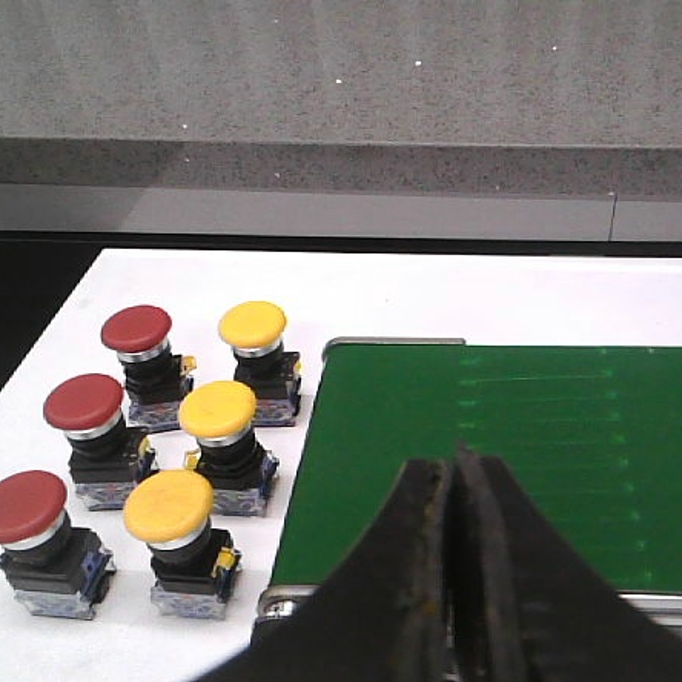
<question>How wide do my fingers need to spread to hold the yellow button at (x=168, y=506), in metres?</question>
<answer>0.037 m</answer>
